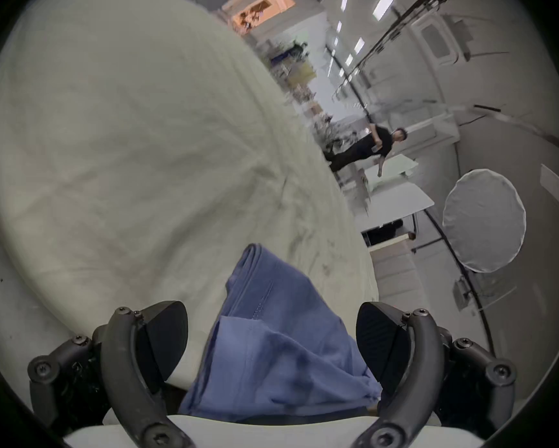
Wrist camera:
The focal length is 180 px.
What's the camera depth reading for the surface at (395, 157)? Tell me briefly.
Depth: 405.8 centimeters.

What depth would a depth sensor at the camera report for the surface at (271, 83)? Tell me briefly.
About 57.6 centimeters from the camera.

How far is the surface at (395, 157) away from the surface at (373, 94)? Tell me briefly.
I'd say 398.7 centimeters.

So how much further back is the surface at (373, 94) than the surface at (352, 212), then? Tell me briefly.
Just about 206.6 centimeters.

